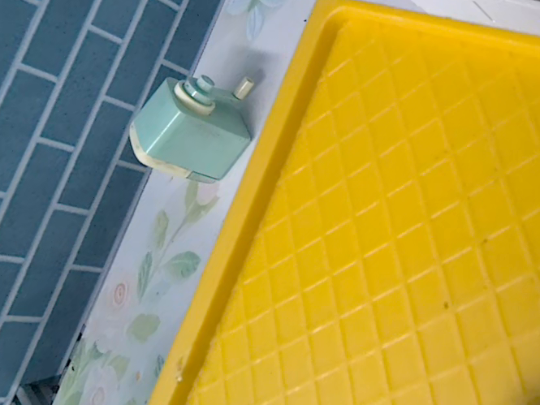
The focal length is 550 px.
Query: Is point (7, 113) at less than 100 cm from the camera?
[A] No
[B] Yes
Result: B
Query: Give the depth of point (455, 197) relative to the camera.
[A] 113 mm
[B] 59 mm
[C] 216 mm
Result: A
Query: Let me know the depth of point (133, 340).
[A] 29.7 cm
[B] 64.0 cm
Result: B
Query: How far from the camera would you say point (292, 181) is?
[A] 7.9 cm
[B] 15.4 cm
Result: B
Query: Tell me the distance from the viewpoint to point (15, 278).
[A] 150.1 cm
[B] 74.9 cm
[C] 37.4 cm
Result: B
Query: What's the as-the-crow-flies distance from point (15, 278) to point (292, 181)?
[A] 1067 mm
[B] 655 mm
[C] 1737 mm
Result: B
